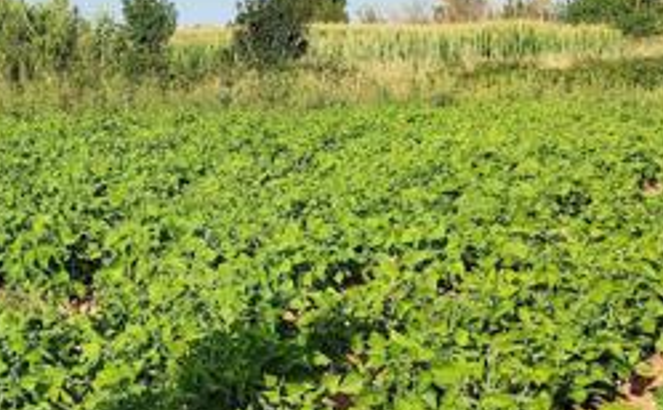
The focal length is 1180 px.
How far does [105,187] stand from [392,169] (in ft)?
9.36

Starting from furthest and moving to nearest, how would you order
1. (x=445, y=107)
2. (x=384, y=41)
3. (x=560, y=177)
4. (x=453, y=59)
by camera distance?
1. (x=384, y=41)
2. (x=453, y=59)
3. (x=445, y=107)
4. (x=560, y=177)

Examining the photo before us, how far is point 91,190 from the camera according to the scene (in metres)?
10.8

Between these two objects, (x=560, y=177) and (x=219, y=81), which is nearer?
(x=560, y=177)

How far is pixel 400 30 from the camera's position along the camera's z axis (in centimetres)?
4467

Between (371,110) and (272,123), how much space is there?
12.3ft

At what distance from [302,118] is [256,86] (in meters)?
7.07

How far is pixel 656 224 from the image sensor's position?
8812 millimetres

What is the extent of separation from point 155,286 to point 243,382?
1.57 m

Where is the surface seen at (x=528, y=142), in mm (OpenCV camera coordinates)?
(2261, -714, 13716)

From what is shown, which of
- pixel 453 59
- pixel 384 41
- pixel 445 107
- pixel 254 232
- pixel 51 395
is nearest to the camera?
pixel 51 395

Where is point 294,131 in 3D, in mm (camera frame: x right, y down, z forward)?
(-532, -1029, 16684)

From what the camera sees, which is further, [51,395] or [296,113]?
[296,113]

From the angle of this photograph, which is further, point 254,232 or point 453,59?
point 453,59

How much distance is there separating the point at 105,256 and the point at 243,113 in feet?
42.3

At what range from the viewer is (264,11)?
3014 centimetres

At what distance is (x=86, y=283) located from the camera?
29.2 ft

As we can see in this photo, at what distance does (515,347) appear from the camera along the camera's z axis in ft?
17.9

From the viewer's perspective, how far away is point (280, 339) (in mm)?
5946

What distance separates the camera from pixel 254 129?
1696 cm

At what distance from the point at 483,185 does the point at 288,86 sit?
16.5 m

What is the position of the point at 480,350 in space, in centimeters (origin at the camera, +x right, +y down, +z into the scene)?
(73, 71, 578)

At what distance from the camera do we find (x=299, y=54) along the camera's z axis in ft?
101
